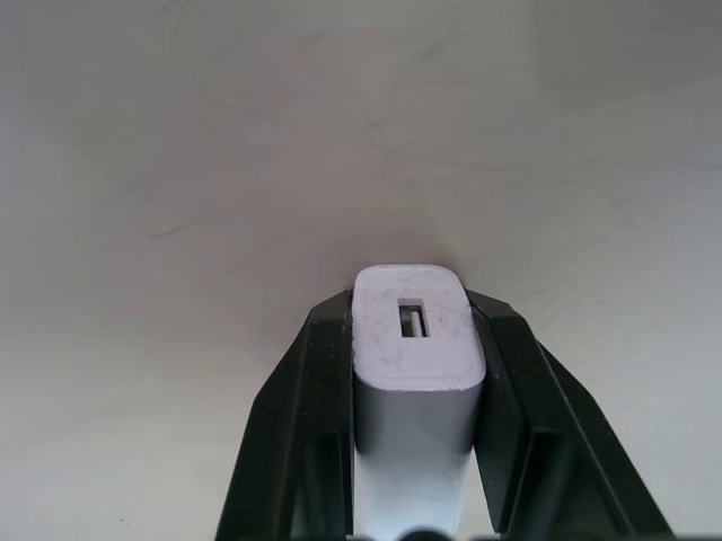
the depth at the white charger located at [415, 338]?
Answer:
Somewhere near 79 mm.
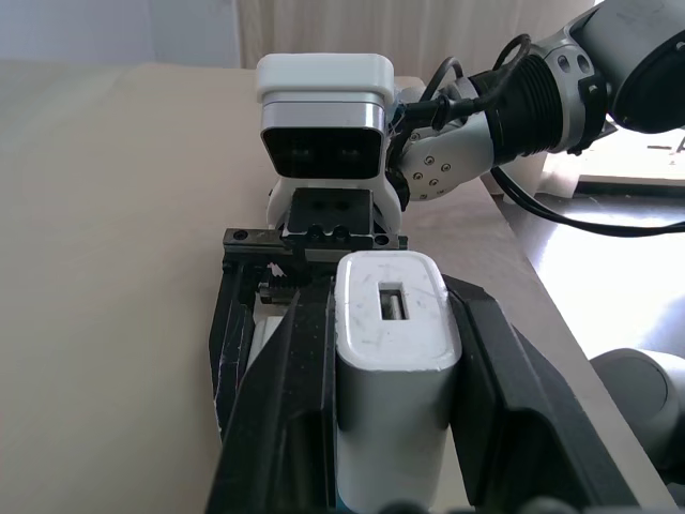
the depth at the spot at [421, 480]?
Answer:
Somewhere near 85 mm.
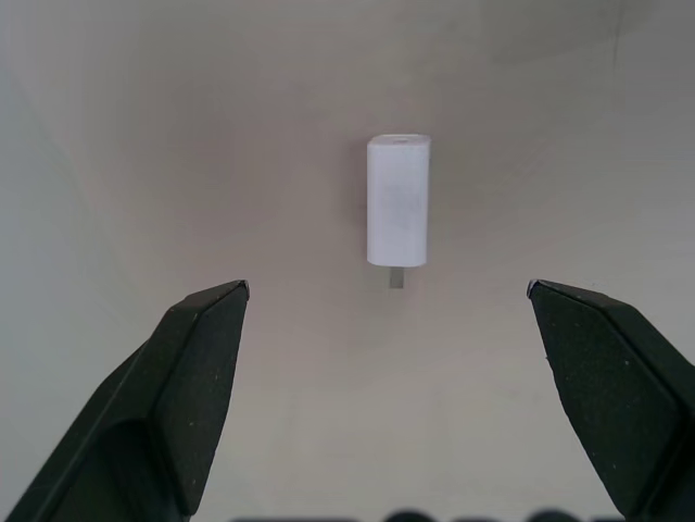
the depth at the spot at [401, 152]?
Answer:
Somewhere near 157 mm.
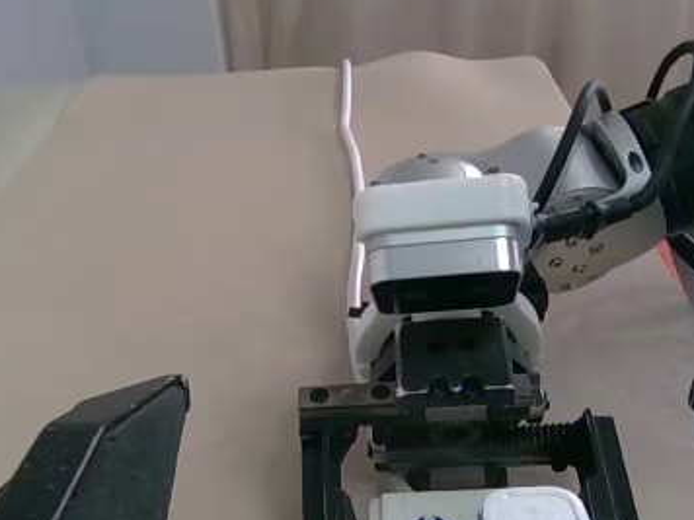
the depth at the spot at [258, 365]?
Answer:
Somewhere near 346 mm.
